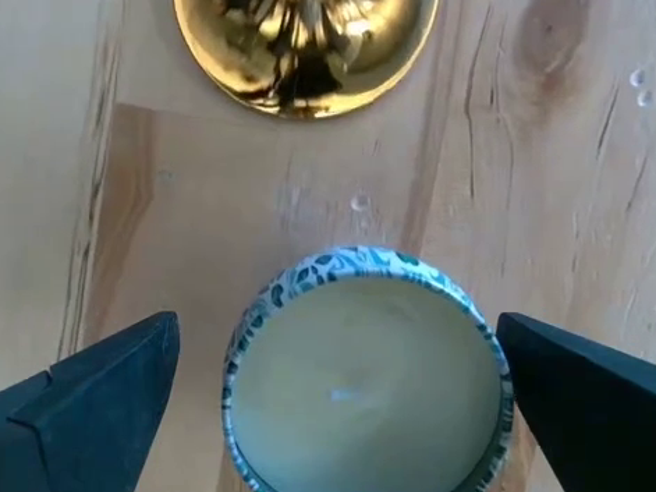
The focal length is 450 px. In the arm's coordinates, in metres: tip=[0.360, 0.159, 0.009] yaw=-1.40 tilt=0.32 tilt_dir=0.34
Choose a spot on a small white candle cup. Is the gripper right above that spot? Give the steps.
Small white candle cup: at (368, 399)
Where the gripper would land: (347, 328)
Offset right in the image ≈ 0.005 m
Offset up in the image ≈ -0.013 m
Image right, in the arm's axes = (cos(yaw), sin(yaw)) = (cos(-1.40), sin(-1.40)) = (0.170, -0.985)
Image up, in the arm's axes = (-sin(yaw), cos(yaw)) = (0.985, 0.170)
Move = offset right * image right + offset up * image up = 0.005 * (0.170, -0.985) + (-0.013) * (0.985, 0.170) = (-0.012, -0.007) m
Goal = tip + move = (0.360, 0.159) + (-0.012, -0.007) = (0.348, 0.152) m
Distance to move = sqrt((-0.012)^2 + (-0.007)^2) = 0.014 m
Lined up (within 0.02 m)? 0.014 < 0.02, so yes
